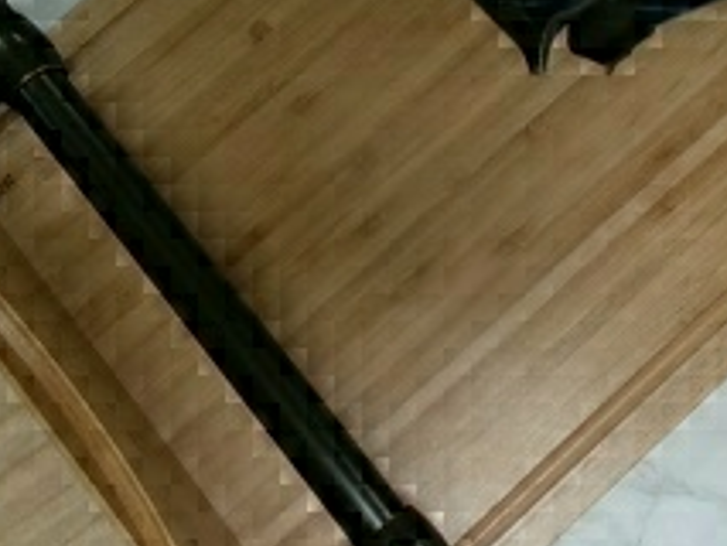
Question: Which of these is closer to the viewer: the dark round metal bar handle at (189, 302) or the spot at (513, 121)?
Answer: dark round metal bar handle at (189, 302)

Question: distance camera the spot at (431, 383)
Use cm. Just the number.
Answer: 41.7

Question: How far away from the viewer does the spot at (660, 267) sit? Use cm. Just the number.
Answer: 42.0

